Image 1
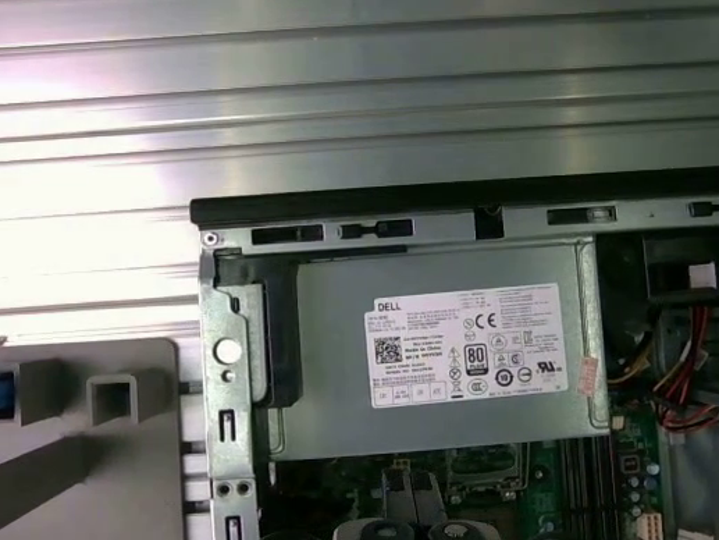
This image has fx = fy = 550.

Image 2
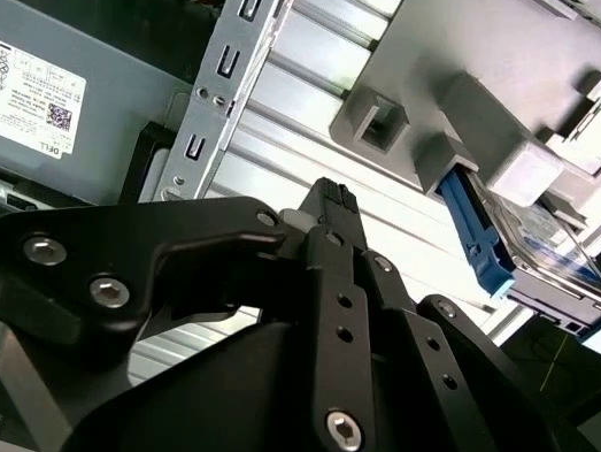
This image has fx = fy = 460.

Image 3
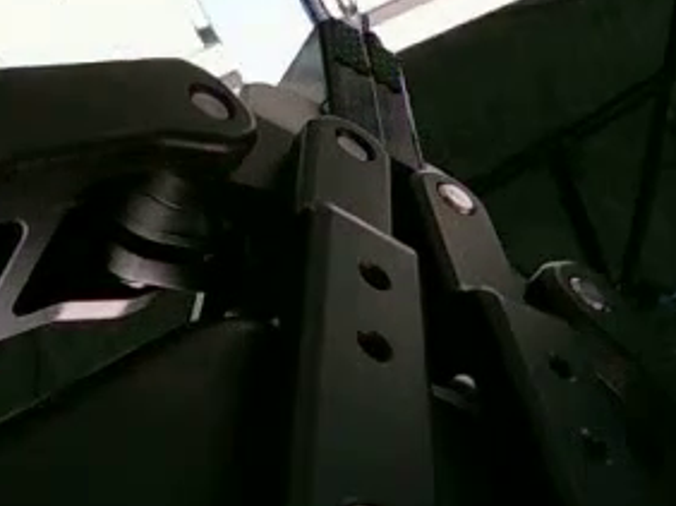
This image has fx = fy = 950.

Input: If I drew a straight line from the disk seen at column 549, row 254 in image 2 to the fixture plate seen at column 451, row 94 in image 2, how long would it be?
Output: ~135 millimeters
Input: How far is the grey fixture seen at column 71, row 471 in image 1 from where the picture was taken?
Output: ~348 millimeters
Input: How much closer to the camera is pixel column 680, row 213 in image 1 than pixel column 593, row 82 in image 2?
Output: 111 millimeters
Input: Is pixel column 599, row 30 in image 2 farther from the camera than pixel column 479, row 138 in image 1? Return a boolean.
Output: false
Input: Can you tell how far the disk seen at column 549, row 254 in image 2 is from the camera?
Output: ~268 millimeters
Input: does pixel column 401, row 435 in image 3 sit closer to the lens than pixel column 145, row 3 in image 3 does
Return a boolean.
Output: true
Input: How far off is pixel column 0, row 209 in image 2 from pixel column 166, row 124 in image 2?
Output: ~93 millimeters
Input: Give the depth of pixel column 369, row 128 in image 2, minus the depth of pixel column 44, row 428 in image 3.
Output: 265 millimeters
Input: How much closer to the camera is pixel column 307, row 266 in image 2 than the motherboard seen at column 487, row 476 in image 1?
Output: 234 millimeters
